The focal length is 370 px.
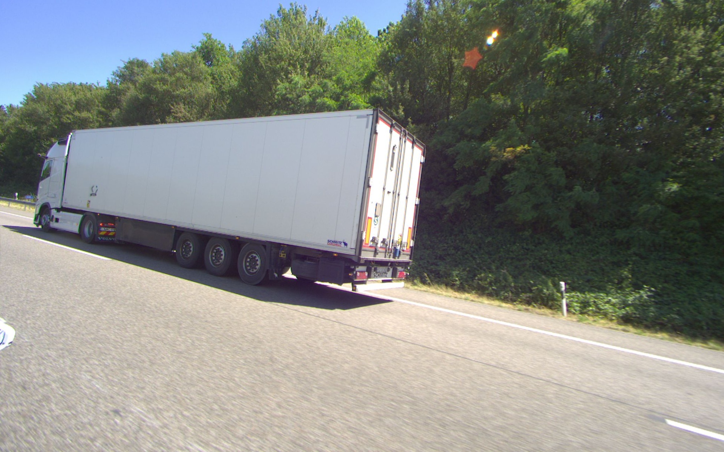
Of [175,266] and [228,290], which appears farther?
[175,266]

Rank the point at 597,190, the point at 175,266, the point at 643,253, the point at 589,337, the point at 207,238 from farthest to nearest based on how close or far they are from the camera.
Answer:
1. the point at 597,190
2. the point at 643,253
3. the point at 175,266
4. the point at 207,238
5. the point at 589,337

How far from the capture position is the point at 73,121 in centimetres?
4158

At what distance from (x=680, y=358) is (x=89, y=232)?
17.1m

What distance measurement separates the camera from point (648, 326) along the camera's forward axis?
1097 centimetres

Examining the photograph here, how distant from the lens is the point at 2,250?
31.5 ft

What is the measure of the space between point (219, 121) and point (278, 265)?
164 inches

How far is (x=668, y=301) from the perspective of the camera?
1212cm

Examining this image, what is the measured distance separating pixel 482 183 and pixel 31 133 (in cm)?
5079

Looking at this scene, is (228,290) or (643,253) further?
(643,253)

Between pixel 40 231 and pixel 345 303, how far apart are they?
15.6 metres

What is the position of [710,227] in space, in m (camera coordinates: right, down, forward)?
(12.76, -0.31, 13.70)

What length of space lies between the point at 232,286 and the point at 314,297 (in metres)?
1.91

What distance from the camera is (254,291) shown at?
8339 mm

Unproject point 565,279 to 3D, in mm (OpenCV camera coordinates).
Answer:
(7254, 1493, 13402)

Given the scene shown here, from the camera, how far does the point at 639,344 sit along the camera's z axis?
321 inches

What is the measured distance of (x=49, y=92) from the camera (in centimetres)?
4396

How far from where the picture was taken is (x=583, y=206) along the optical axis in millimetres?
15306

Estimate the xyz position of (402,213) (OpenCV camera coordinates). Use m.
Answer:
(0.70, -0.40, 6.78)

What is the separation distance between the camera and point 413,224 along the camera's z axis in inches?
302

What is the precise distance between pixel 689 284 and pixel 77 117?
52.3 meters

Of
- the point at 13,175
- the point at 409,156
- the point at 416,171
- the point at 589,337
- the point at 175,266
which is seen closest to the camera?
the point at 409,156
